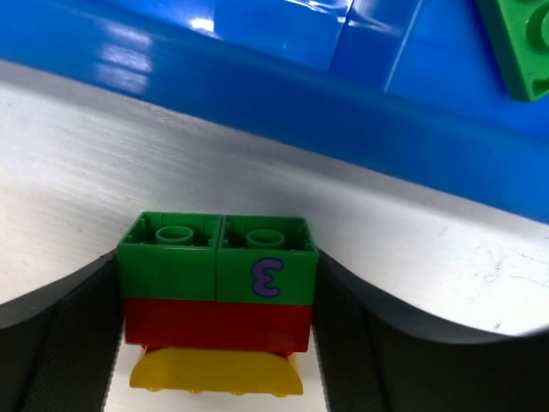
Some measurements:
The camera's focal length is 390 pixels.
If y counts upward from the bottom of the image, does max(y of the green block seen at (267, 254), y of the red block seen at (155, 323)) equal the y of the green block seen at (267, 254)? Yes.
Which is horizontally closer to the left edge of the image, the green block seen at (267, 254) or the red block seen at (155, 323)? The red block.
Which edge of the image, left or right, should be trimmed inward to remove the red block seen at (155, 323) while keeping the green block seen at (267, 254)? Left.
